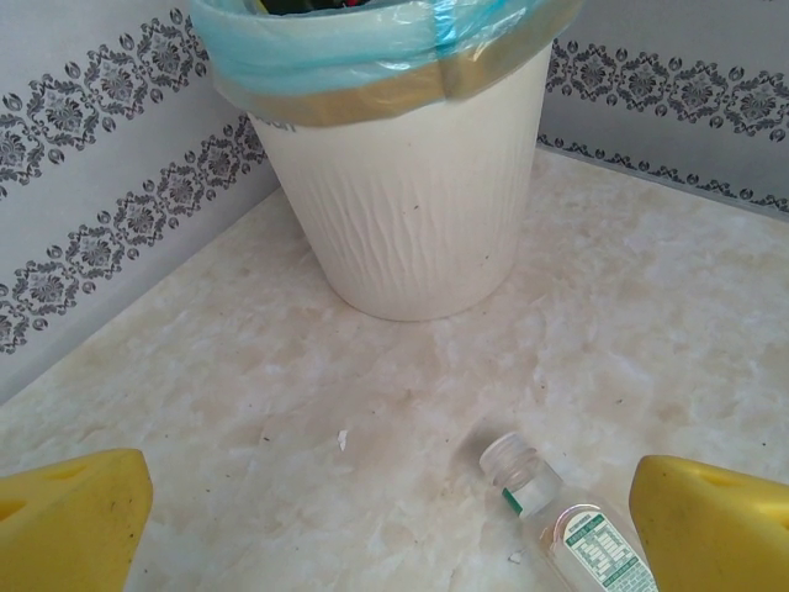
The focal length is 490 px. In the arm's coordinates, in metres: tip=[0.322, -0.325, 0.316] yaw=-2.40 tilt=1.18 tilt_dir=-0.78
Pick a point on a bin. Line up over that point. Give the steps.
Bin: pixel (407, 196)
Going straight down, the gripper lands: below the image
Gap right in the image ~ -0.003 m
Gap up in the image ~ 0.251 m
Image right, in the arm's axes = (cos(yaw), sin(yaw)) = (cos(-2.40), sin(-2.40)) = (-0.737, -0.675)
Image up, in the arm's axes = (-sin(yaw), cos(yaw)) = (0.675, -0.737)
Move = gap right * image right + gap up * image up = -0.003 * (-0.737, -0.675) + 0.251 * (0.675, -0.737) = (0.172, -0.183) m
Target = tip + move = (0.322, -0.325) + (0.172, -0.183) = (0.494, -0.508) m
Distance to move = sqrt(0.172**2 + (-0.183)**2) = 0.251 m
Lined up before moving (within 0.02 m)? 0.251 >= 0.02, so no
